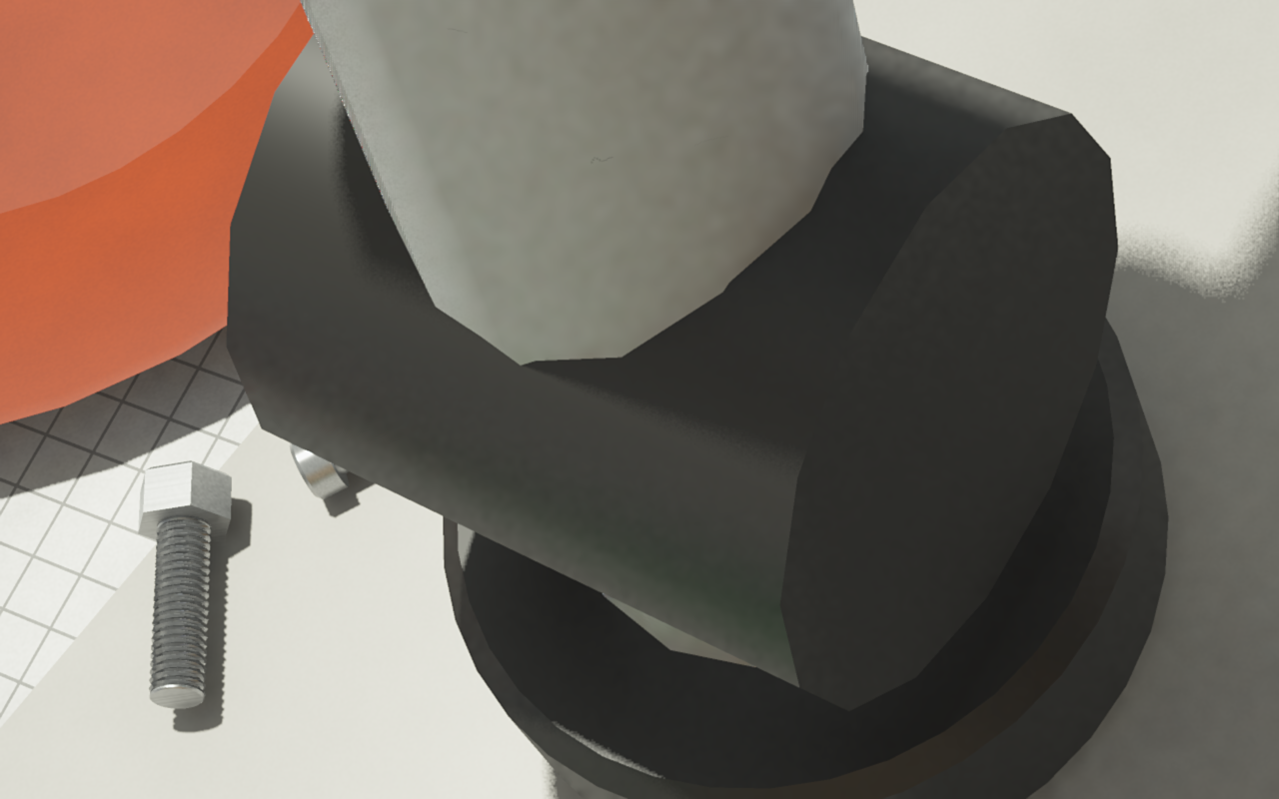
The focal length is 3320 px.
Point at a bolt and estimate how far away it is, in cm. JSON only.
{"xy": [181, 594], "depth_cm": 58.6}
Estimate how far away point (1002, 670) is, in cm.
51.0
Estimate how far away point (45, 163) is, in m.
0.649
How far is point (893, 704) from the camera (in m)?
0.512
